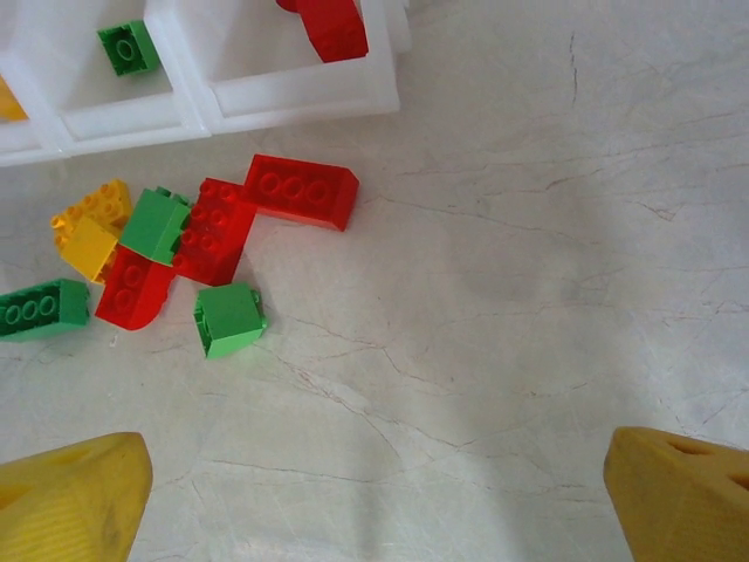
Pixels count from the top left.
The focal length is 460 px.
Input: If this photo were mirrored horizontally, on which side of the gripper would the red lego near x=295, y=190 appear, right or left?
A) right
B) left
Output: A
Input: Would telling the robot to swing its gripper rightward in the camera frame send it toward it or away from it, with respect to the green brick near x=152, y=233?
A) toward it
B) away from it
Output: B
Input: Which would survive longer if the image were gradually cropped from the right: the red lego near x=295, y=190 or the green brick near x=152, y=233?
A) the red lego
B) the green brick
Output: B
